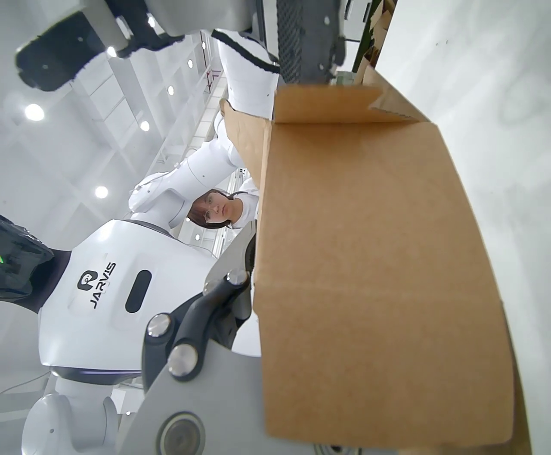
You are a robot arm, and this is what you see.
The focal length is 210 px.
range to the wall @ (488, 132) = 19.5cm
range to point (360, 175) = 7.3cm
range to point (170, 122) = 516.4cm
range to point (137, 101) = 417.7cm
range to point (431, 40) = 26.5cm
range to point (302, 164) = 7.8cm
